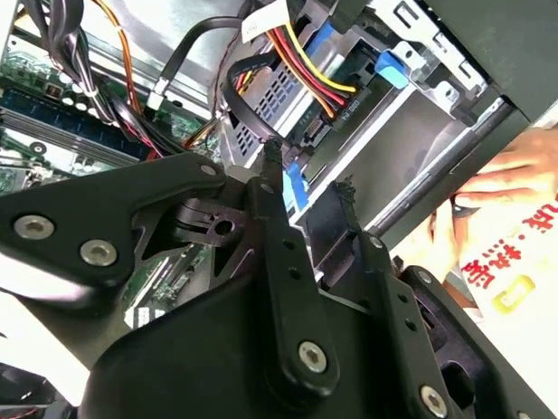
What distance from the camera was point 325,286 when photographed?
126 millimetres

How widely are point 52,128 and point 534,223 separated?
66.6 cm

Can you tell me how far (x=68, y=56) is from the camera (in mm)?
192

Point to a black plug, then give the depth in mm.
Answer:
(345, 104), 168 mm

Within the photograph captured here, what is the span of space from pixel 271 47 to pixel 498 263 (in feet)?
1.860

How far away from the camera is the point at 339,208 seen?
138mm

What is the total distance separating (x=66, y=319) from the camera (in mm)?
63

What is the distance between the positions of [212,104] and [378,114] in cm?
15.9

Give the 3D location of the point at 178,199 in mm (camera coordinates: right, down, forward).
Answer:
(-26, -3, 94)

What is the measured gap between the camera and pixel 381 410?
68 millimetres

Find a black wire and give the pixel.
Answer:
(226, 77)

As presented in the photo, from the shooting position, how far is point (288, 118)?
18.5 centimetres

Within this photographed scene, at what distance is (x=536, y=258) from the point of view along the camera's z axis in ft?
1.838

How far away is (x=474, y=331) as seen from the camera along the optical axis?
9.9 cm

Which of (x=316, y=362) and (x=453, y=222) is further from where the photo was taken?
(x=453, y=222)

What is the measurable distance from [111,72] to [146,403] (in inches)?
11.15

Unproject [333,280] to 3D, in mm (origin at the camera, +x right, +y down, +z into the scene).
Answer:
(19, 25, 125)

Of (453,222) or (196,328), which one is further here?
(453,222)

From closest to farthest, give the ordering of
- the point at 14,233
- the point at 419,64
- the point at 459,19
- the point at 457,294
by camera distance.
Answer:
the point at 14,233, the point at 459,19, the point at 419,64, the point at 457,294
